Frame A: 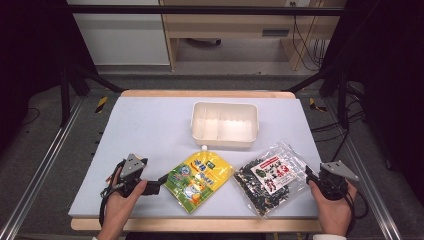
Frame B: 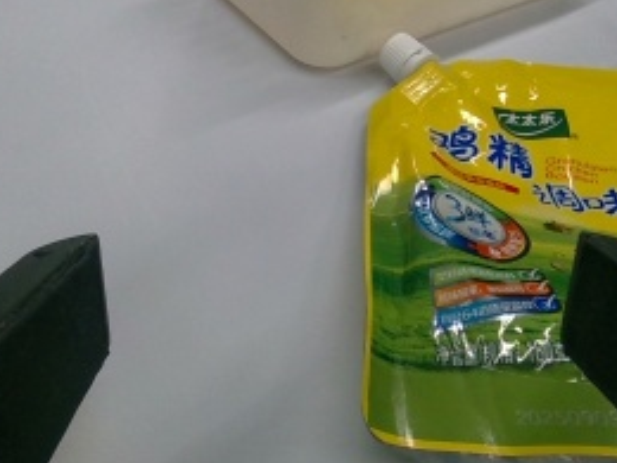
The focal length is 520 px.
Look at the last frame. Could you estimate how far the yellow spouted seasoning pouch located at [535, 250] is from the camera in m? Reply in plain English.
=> 0.167 meters from the camera.
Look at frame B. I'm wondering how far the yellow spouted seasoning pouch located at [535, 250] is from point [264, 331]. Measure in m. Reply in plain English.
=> Best guess: 0.090 meters.
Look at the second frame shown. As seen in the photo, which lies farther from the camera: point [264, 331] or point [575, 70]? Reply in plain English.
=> I'd go with point [575, 70].
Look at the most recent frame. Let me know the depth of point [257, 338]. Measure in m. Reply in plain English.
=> Around 0.165 meters.
